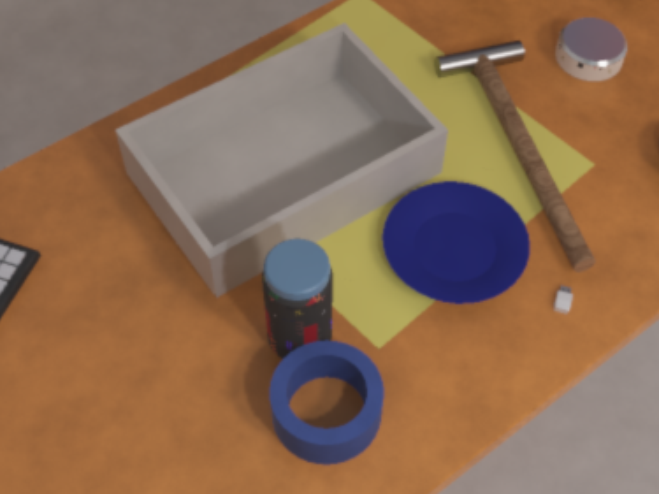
Operator: Camera distance of pixel (550, 55)? Reply in plain English.
Robot: 49.3 in from the camera.
Operator: Quick check: how far is pixel (454, 231) from the jar at (297, 296)? Reply in plain English.
Robot: Best guess: 10.4 in.
Operator: Any idea how far the hammer at (521, 139) is from pixel (136, 78)? Reply in plain English.
Robot: It's about 56.9 in.
